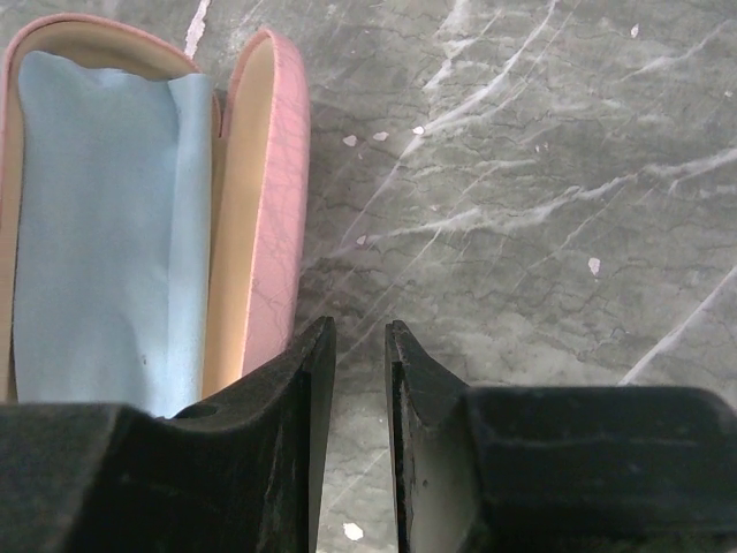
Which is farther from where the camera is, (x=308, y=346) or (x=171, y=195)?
(x=171, y=195)

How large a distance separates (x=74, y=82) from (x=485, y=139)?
12.8 cm

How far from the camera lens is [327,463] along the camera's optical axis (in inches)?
6.72

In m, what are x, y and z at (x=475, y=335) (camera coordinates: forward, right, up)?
(0.158, 0.034, -0.022)

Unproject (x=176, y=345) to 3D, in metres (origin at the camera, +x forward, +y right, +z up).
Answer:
(0.151, -0.067, -0.024)

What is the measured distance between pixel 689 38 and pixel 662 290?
8.0cm

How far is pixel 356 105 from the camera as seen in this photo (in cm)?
15.9

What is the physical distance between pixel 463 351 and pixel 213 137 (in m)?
0.113

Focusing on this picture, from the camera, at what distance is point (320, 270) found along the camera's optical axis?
0.543ft

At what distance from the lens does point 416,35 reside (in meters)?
0.154

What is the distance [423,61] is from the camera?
0.154 meters

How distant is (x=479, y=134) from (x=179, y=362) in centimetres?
12.7

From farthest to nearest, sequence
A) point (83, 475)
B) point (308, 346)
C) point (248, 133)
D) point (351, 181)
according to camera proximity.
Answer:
point (351, 181), point (248, 133), point (308, 346), point (83, 475)

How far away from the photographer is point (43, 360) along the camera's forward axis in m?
0.137

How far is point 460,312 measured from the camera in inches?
6.23

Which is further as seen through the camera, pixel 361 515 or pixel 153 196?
pixel 361 515

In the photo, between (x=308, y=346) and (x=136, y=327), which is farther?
(x=136, y=327)

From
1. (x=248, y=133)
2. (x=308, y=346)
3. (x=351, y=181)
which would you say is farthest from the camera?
(x=351, y=181)

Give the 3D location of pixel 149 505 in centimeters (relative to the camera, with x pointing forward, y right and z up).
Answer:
(3.7, -1.9, -1.9)

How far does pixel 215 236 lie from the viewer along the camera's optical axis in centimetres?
15.0

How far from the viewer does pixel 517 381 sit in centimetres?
15.7

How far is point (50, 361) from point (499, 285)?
14.6 cm

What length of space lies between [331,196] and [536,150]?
2.83 inches
